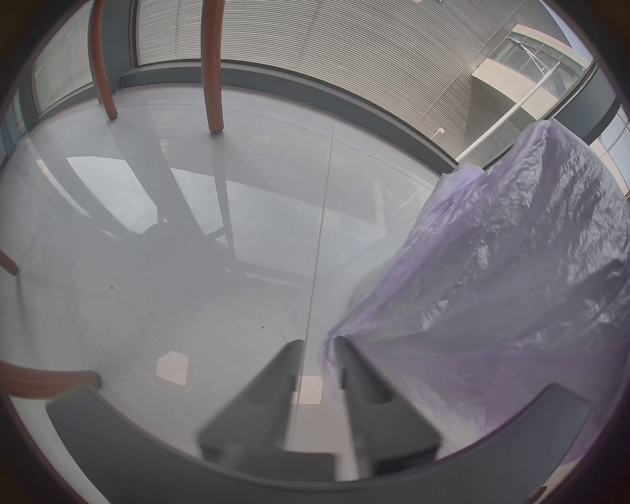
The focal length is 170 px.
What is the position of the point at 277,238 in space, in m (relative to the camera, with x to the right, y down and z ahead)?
(-0.052, -0.021, 0.233)

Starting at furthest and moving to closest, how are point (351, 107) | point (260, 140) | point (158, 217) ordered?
point (351, 107) → point (260, 140) → point (158, 217)

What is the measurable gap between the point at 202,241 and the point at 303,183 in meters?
0.164

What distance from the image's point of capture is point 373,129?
38.5cm

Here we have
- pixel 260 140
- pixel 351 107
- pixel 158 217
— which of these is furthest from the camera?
pixel 351 107

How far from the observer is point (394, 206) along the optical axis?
0.993 feet

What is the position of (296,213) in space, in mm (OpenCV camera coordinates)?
(-26, -56, 237)

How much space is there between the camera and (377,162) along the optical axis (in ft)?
1.095

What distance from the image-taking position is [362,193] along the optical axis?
284 millimetres

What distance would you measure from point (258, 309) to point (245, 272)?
2.22 inches

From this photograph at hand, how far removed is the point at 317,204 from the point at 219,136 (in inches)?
8.32

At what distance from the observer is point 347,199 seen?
268mm

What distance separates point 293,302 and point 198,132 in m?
0.353

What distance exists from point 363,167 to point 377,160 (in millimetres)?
64

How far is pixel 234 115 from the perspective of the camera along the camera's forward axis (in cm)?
25.7

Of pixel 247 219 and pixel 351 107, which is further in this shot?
pixel 351 107

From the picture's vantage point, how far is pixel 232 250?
0.760 ft

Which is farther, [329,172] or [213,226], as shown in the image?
[329,172]

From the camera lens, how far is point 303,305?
22.9cm

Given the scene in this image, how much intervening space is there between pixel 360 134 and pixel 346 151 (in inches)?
4.48

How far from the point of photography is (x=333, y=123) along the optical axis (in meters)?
0.343

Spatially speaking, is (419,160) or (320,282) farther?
(419,160)

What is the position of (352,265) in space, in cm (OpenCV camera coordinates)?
(5.8, 1.9, 25.7)
